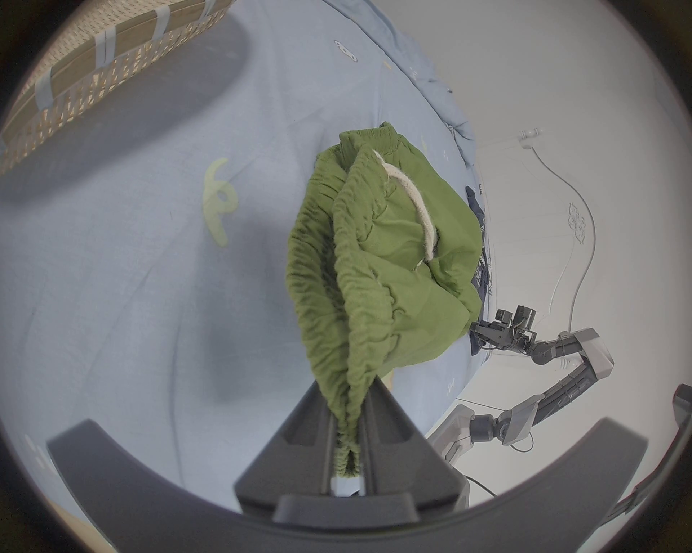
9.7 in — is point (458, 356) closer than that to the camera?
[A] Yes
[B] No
B
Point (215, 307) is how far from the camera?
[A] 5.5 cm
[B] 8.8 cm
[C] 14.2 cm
B
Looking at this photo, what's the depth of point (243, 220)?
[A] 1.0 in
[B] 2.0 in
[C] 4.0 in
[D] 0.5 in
C
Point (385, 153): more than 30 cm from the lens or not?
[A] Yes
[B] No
B
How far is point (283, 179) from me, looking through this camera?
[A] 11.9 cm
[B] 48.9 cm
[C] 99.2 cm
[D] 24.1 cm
A
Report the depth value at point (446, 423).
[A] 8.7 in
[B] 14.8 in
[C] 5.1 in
B
